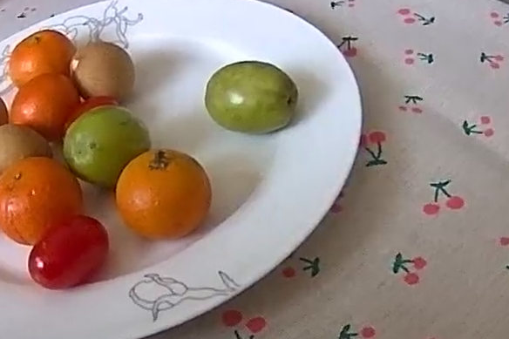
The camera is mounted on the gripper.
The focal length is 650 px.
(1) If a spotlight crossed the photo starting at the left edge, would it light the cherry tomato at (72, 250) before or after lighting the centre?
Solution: before
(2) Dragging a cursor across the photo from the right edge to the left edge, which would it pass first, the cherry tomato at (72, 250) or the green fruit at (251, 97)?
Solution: the green fruit
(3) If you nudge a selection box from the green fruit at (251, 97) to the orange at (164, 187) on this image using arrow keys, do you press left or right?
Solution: left
